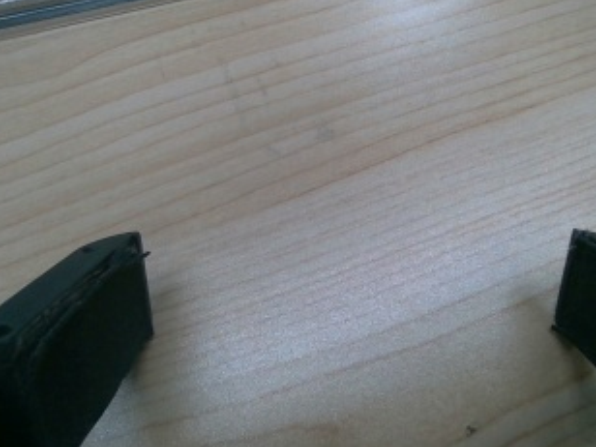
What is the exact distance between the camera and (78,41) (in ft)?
0.47

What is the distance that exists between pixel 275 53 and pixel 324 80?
2.0 centimetres

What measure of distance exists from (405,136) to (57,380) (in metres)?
0.10

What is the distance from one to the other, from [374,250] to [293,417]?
0.141 feet

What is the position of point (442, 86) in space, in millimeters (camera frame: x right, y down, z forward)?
(44, -42, 128)

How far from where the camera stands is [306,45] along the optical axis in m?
0.14

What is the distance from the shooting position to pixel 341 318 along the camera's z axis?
0.10 metres

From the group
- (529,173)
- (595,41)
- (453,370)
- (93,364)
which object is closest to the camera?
(93,364)

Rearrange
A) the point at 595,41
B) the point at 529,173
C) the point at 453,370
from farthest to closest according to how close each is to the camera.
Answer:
1. the point at 595,41
2. the point at 529,173
3. the point at 453,370

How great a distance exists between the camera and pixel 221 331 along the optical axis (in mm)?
98

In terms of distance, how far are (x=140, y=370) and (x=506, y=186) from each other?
0.335ft

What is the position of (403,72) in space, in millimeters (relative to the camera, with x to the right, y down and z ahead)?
(33, -47, 131)

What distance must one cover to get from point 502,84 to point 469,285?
0.07 m

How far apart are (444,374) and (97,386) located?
69mm

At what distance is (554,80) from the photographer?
0.418 ft

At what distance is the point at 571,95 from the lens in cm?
12.5

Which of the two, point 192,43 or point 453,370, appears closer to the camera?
point 453,370

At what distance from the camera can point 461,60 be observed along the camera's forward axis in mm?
132

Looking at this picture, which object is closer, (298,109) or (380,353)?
(380,353)

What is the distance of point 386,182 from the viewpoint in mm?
114

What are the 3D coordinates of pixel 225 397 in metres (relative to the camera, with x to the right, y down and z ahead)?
(-0.016, 0.038, 0.091)

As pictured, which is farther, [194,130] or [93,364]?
[194,130]

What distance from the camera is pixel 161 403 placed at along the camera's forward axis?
0.299ft
